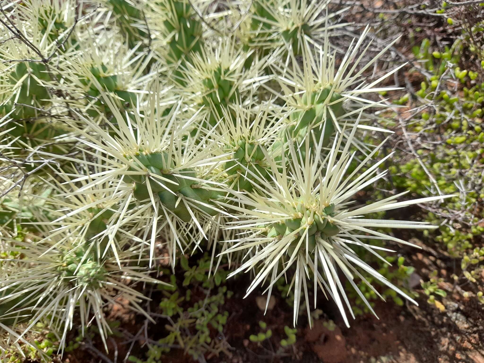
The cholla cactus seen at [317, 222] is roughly 108 millimeters across.
